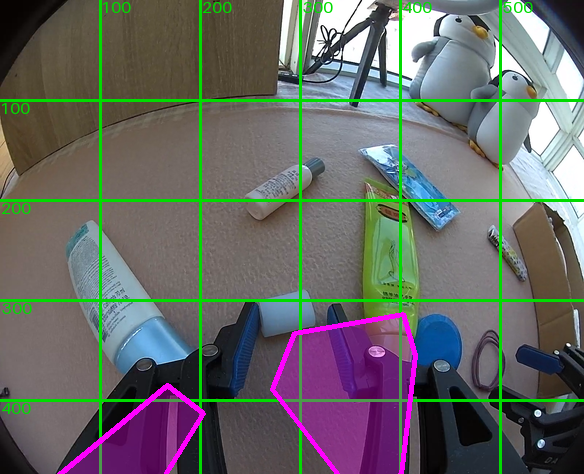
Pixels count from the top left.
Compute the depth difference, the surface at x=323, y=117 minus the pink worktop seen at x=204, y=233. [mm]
Subtracting the depth of the pink worktop seen at x=204, y=233 from that of the surface at x=323, y=117 gives 90 millimetres.

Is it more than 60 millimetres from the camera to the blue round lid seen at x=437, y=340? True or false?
True

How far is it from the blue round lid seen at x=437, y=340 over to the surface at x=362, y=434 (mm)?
The Euclidean distance from the blue round lid seen at x=437, y=340 to the surface at x=362, y=434 measures 76 millimetres.

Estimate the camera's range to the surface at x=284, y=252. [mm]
The image puts the surface at x=284, y=252 at a depth of 147 millimetres.

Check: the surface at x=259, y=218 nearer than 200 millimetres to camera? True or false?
True

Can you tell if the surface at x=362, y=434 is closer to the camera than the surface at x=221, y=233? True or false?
True

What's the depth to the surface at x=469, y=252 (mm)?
From where the picture was taken, the surface at x=469, y=252 is about 169 millimetres away.

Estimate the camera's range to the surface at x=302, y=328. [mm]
The distance between the lens and the surface at x=302, y=328 is 121 millimetres.

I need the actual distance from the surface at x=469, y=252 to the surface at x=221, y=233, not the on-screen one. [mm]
The distance from the surface at x=469, y=252 to the surface at x=221, y=233 is 221 millimetres.

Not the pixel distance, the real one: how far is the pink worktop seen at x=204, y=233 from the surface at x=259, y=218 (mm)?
Between the pink worktop seen at x=204, y=233 and the surface at x=259, y=218, the distance is 40 millimetres.

